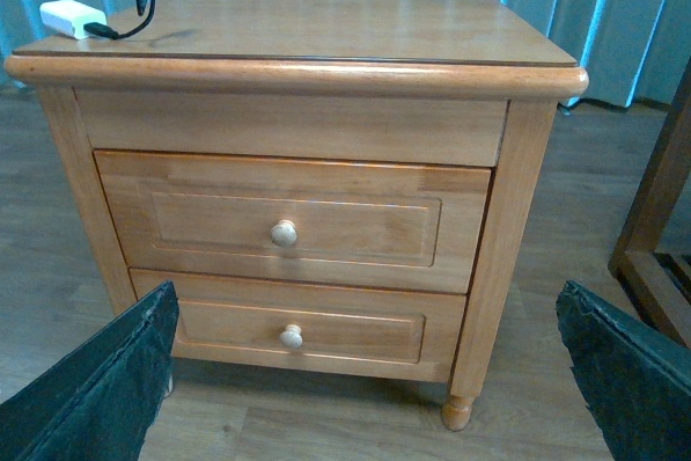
**Question:** Which horizontal direction, as seen in the wrist camera image, should the round knob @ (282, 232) be moved so it's aligned with the gripper?
**Answer:** right

**Question:** is the drawer @ (373, 224) too far away for the fingertips if they can only reach 0.8 meters? (yes/no)
**Answer:** No.

**Question:** Suppose the gripper extends 0.4 meters forward. Do the fingertips end up short of the point level with the round knob? (yes/no)
**Answer:** No.

